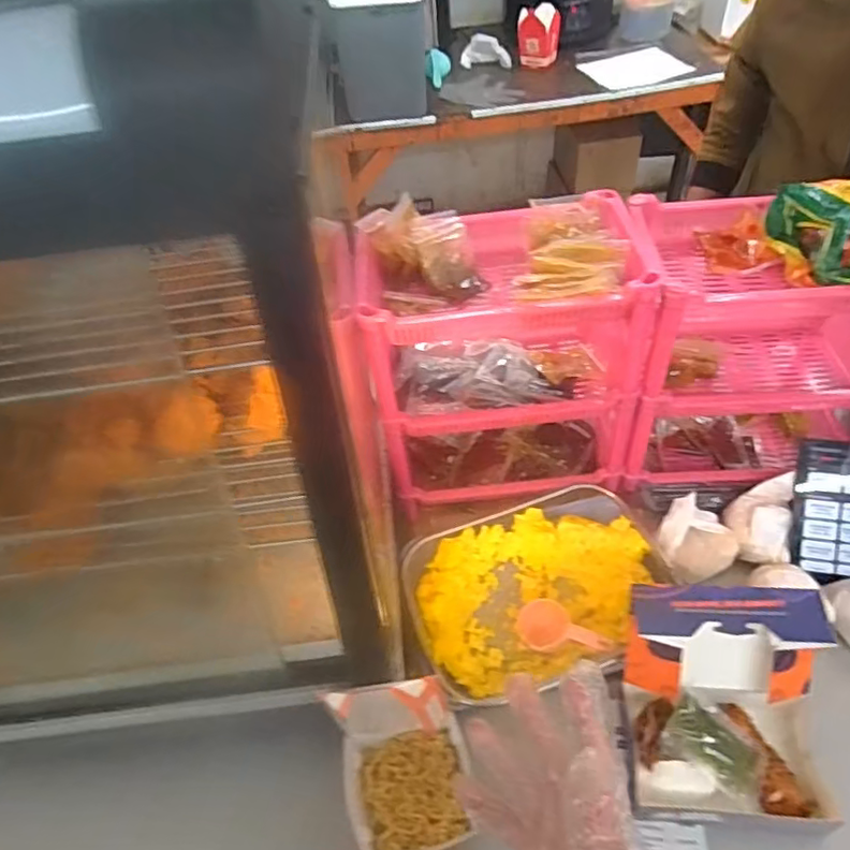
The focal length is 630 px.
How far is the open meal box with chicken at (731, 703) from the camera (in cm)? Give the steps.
Endpoints: (720, 585), (720, 820)
Real size ≈ 22.0 cm
Apparent size = 820 - 585 = 235 px
Distance from the camera = focal length * real size / apparent size = 630 * 22.0 / 235 = 59.0 cm
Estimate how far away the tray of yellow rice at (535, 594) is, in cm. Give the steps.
Endpoints: (417, 641), (662, 557)
Real size ≈ 30.7 cm
Apparent size = sqrt((662 - 417)^2 + (641 - 557)^2) = 259 px
Distance from the camera = focal length * real size / apparent size = 630 * 30.7 / 259 = 74.7 cm
